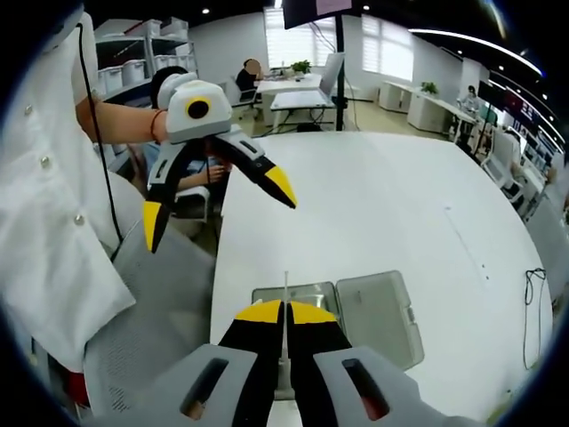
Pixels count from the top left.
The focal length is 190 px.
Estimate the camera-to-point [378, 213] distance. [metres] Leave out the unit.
0.386
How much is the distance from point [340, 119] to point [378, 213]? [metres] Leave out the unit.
0.664
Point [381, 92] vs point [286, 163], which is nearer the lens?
point [286, 163]
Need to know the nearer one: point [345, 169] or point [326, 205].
point [326, 205]
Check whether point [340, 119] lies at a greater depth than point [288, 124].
No.
